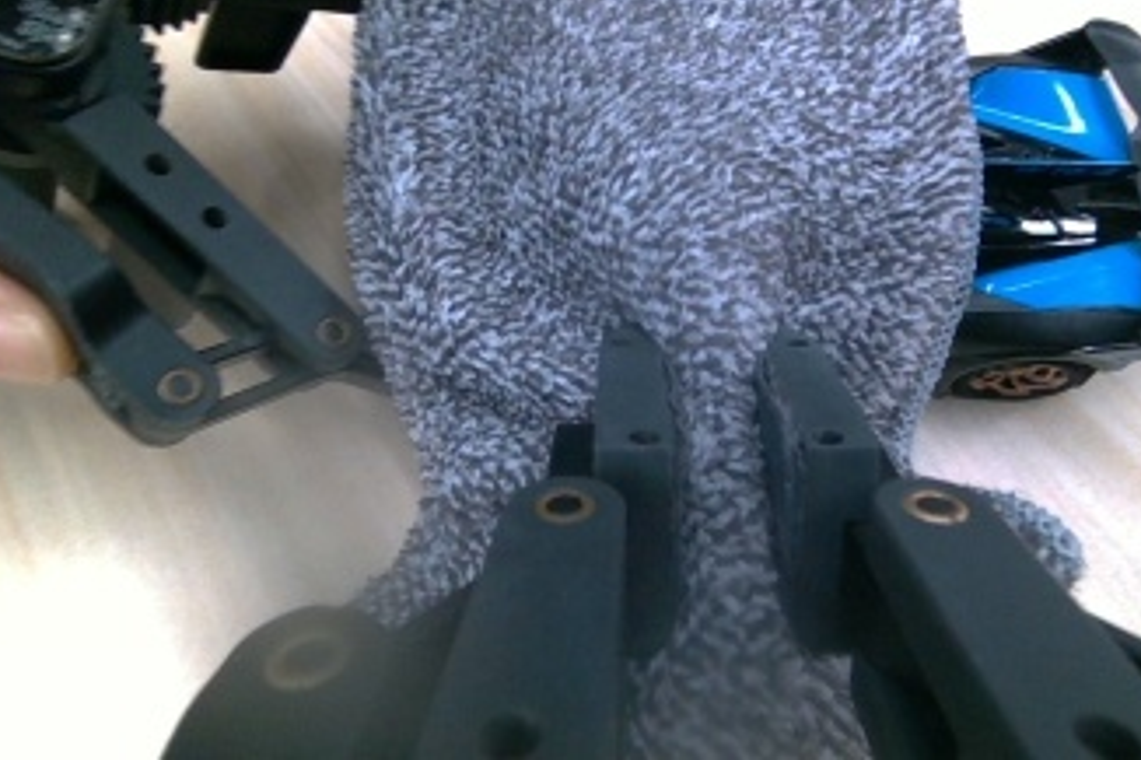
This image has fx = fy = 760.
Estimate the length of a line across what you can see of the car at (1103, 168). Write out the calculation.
Real size ≈ 6.9 cm
Opposite edges: (1082, 384), (1117, 25)
Size in pixels = √((1117 − 1082)² + (384 − 25)²) = 361 px
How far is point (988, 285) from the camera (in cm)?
12.7
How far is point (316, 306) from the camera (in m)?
0.115
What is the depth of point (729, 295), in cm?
9.9
